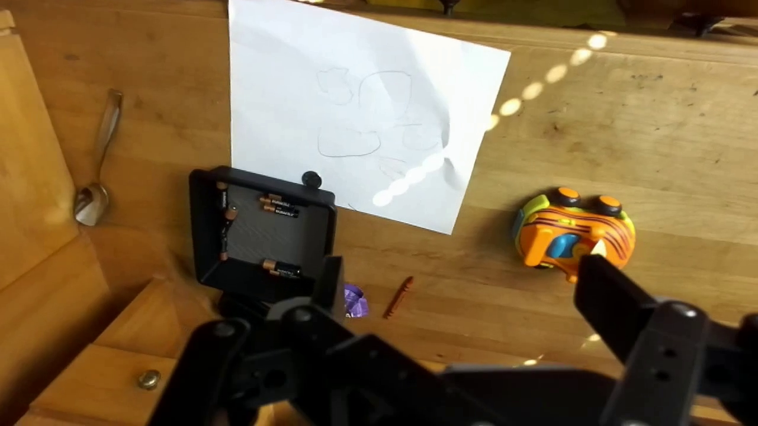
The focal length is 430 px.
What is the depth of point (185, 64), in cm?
46.9
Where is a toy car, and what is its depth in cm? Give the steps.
Location: (564, 231)
Edges: (518, 251), (627, 215)
Size in pixels = √((627 - 518)² + (251 - 215)²) = 115 px
Real size ≈ 11.9 cm
Depth = focal length · real size / size in pixels = 430 · 11.9 / 115 = 44.5 cm
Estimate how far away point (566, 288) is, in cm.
54.2
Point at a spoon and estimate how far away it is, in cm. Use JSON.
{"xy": [90, 205], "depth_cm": 57.6}
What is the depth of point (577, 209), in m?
0.461
